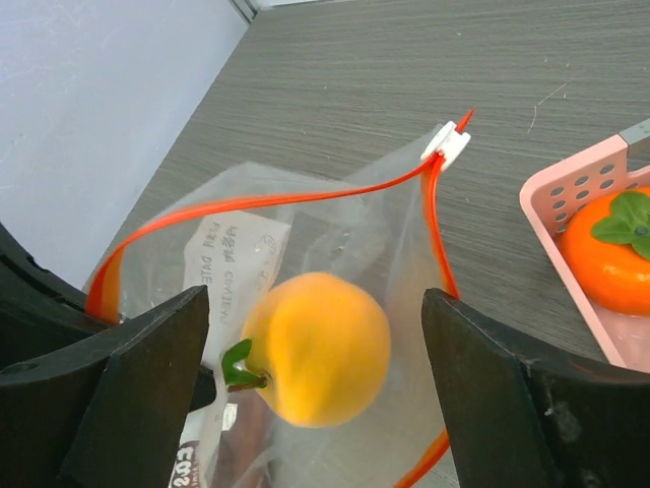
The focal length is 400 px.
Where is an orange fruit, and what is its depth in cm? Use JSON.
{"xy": [607, 249], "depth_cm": 23.0}
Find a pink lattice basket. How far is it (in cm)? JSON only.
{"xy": [564, 193], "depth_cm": 25.0}
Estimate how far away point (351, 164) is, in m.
0.447
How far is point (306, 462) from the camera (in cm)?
33.5
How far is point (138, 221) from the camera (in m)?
0.640
